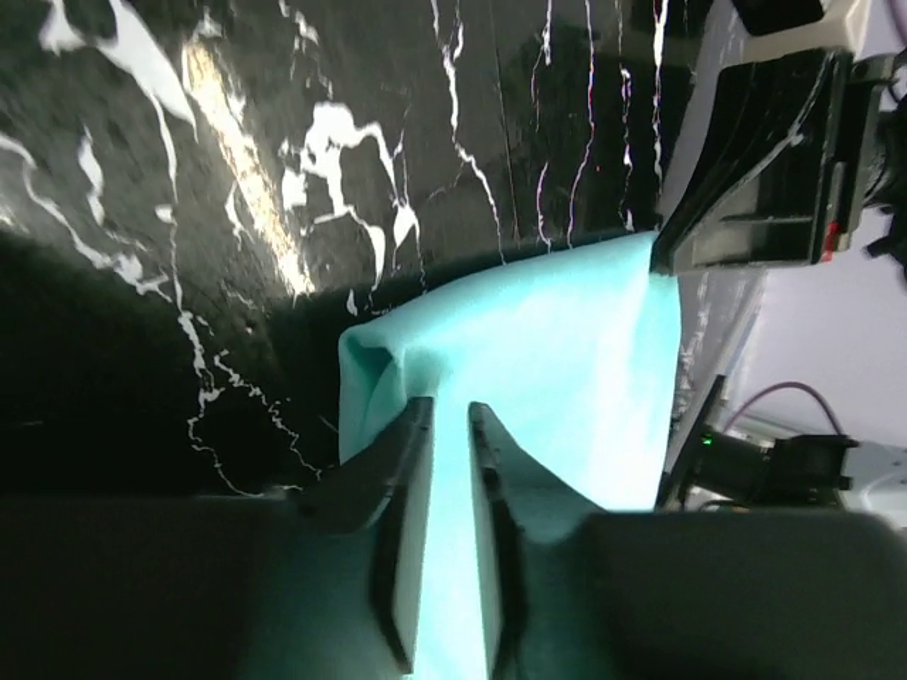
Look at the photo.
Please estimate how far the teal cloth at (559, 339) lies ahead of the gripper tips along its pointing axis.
1.8 inches
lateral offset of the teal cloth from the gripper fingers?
right 1.5 inches
